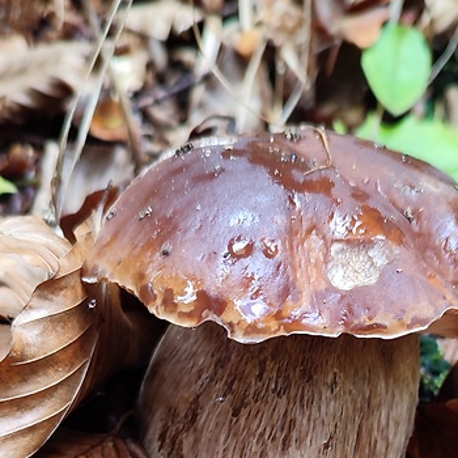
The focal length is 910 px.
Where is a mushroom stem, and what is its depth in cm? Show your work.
Position in the image: (279, 433)
Endpoints: (143, 431), (407, 439)
Apparent span = √((407 - 143)² + (439 - 431)²) = 264 px
True span ≈ 6.9 cm
Distance = focal length × true span / apparent span = 910 × 6.9 / 264 = 23.8 cm
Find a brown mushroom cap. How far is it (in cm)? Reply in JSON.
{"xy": [317, 245], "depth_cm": 20.0}
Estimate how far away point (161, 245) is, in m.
0.199
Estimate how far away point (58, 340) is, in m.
0.220
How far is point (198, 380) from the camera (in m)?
0.241
